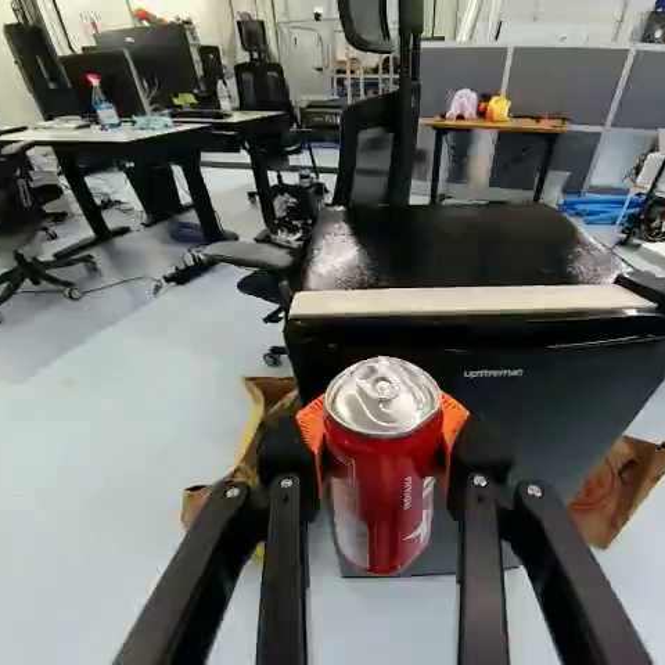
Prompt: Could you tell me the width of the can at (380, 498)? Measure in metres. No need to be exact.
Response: 0.05 metres

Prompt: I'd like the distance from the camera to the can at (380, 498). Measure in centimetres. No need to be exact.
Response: 15 centimetres

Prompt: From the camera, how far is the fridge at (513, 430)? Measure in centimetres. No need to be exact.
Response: 46 centimetres

